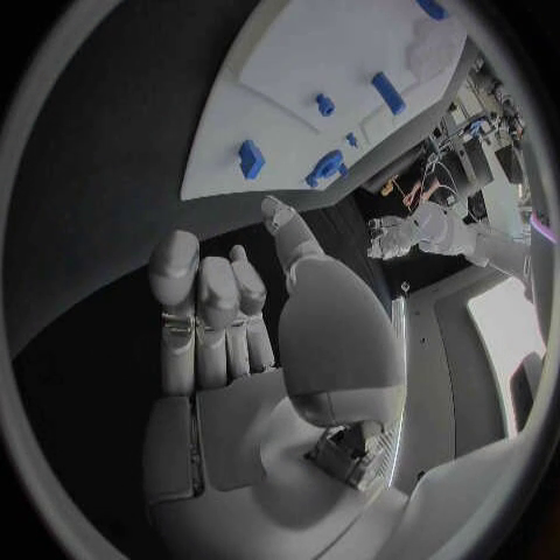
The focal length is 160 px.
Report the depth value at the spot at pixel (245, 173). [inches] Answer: Looks like 5 inches.
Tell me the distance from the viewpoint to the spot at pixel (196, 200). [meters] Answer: I'd say 0.17 meters.
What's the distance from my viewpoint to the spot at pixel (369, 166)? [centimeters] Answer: Around 45 centimeters.
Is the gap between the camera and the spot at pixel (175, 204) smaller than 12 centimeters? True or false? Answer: False
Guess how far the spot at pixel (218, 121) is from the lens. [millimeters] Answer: Its depth is about 94 millimeters.
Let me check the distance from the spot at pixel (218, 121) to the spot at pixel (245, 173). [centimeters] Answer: Just about 5 centimeters.
